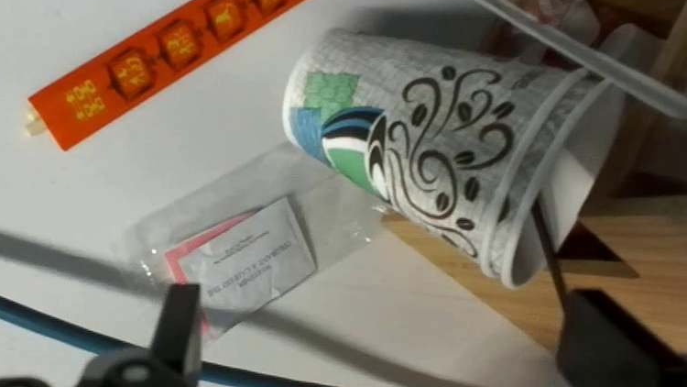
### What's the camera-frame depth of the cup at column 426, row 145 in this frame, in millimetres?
266 millimetres

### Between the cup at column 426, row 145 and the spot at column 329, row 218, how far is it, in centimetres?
10.0 centimetres

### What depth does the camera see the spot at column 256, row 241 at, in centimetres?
32.6 centimetres

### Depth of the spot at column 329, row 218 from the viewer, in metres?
0.352 metres

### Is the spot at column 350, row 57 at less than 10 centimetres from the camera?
no

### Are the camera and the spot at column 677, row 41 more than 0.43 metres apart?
no

